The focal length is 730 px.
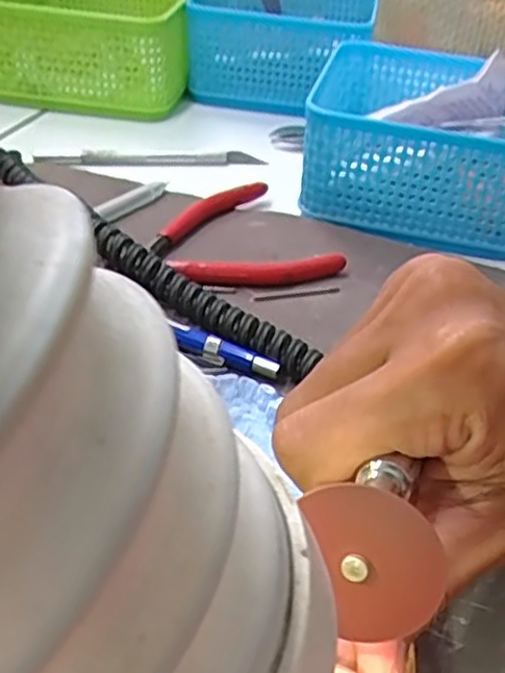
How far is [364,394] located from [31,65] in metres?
0.42

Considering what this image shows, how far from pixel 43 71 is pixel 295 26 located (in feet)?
0.56

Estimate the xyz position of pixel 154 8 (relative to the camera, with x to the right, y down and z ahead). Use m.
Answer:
(-0.073, -0.247, 0.588)

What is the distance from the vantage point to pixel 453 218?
0.38 metres

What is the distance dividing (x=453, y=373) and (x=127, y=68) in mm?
402

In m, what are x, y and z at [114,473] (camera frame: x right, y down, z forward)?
(-0.010, 0.010, 0.052)

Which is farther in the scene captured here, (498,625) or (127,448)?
(498,625)

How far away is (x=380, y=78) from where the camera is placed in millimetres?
474

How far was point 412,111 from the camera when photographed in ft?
1.36

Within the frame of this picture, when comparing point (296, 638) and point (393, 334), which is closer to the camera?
point (296, 638)

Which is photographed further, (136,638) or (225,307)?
(225,307)

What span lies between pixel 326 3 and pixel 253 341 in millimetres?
397

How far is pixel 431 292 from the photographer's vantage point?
0.577 feet

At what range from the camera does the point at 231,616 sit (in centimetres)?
6.7

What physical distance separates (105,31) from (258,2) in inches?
6.30

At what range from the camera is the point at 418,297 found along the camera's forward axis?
0.582ft

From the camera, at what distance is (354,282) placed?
1.185ft

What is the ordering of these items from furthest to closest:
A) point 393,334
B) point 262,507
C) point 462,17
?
1. point 462,17
2. point 393,334
3. point 262,507

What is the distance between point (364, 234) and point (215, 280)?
0.10m

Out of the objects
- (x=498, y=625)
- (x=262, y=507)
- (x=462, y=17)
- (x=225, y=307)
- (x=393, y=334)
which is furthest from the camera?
(x=462, y=17)

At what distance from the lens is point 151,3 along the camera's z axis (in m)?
0.59

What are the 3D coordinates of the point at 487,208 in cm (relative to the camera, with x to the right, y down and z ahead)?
(12.1, -6.4, 37.4)

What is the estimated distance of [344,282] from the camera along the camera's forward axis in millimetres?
358
